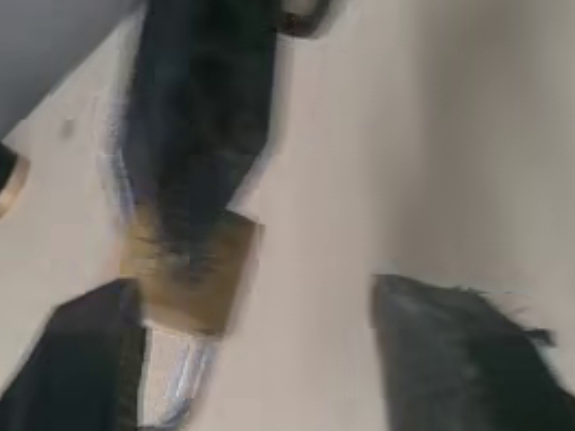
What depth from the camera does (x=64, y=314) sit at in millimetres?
92

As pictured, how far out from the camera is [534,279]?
233 millimetres

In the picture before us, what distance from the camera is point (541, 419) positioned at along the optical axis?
2.90 inches

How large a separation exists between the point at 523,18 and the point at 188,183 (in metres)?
0.20

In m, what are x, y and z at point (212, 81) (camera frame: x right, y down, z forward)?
(-0.013, -0.023, 0.148)

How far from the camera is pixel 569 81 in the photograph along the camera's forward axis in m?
0.27

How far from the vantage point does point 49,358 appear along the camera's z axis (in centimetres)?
8.0

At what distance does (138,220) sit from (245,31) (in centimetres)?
4.1

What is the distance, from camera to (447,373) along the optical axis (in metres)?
0.08

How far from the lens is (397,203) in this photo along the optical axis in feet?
0.97

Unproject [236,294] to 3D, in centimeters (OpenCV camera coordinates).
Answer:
(-0.9, 1.4, 14.7)

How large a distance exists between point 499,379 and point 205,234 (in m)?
0.07

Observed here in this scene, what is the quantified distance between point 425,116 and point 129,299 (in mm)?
228

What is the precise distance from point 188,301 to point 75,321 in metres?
0.05

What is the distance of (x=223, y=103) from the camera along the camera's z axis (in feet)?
0.48

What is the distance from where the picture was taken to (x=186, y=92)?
14.5 cm

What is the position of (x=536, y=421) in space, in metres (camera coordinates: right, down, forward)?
(0.020, 0.017, 0.074)
